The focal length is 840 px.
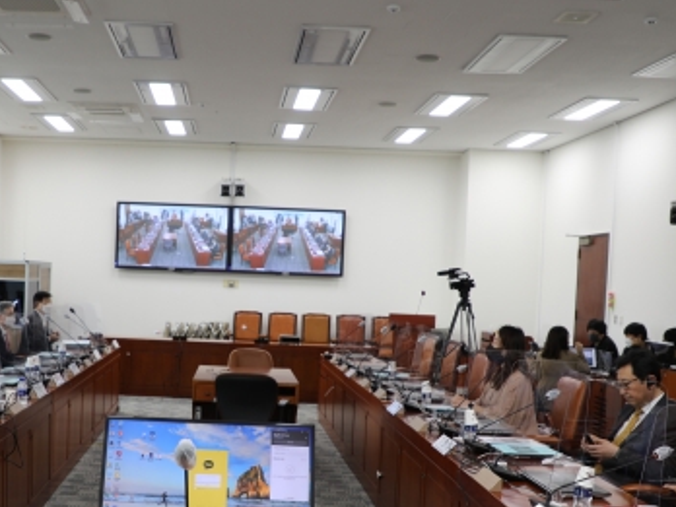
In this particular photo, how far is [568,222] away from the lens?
37.1 feet

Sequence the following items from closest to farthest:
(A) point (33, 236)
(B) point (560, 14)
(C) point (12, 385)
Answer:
(C) point (12, 385) < (B) point (560, 14) < (A) point (33, 236)

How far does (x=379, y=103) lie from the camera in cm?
900

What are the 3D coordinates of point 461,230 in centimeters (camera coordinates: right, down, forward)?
(169, -31, 1218)

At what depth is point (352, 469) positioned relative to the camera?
6523 mm

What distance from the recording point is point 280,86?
8297 mm

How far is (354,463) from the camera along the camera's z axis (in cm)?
645

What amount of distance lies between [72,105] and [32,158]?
110 inches

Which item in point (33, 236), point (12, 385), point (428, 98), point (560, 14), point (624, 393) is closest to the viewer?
point (624, 393)

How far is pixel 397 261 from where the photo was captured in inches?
484

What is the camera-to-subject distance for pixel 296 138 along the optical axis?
11.4 m

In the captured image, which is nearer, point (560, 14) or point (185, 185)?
point (560, 14)

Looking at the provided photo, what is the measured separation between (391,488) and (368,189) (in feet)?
25.1

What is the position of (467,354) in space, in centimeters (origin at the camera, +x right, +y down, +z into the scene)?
(80, 64, 542)

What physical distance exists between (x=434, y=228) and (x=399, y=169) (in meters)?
0.97

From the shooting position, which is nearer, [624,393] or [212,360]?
[624,393]

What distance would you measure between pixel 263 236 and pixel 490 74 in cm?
500

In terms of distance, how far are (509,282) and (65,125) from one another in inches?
251

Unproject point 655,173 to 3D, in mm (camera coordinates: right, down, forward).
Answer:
(3199, -791, 9225)

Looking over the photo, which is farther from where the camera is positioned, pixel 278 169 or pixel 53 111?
pixel 278 169

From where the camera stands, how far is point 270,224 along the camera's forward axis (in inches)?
471

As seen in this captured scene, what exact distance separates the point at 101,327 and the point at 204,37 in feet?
20.0

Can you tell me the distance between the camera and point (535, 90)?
840 cm
